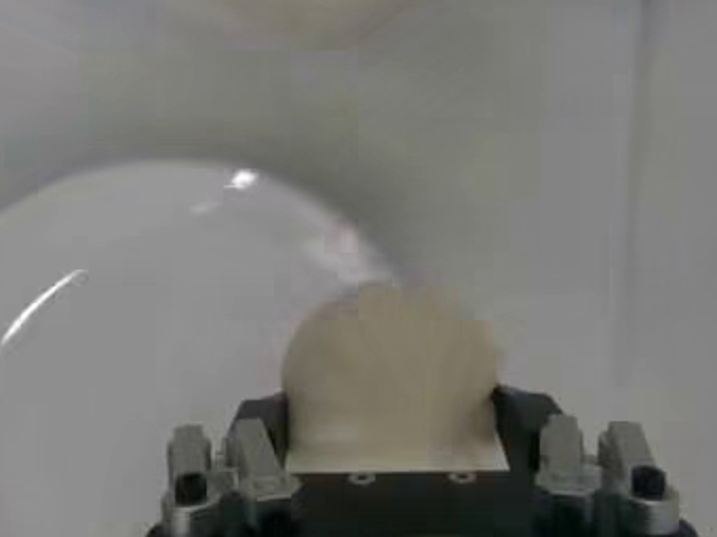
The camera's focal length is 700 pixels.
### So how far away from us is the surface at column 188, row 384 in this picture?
The depth is 42.0 cm.

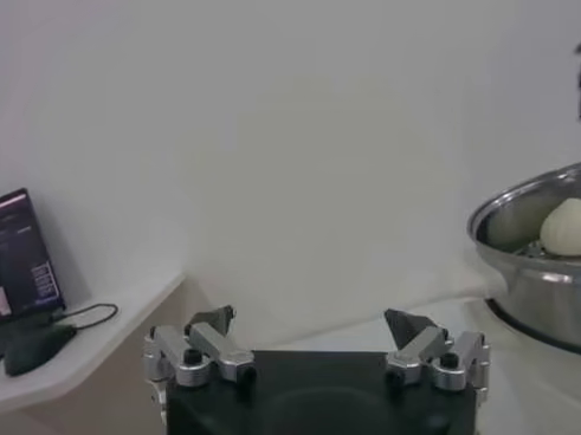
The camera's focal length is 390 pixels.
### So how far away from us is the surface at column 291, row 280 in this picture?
The depth is 75.3 cm.

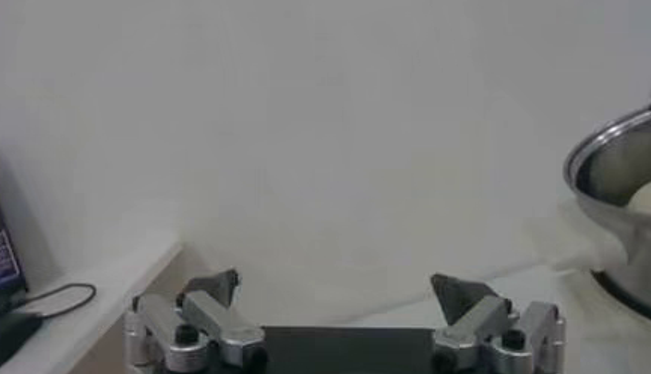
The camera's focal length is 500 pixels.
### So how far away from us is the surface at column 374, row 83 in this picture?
The depth is 67.4 cm.

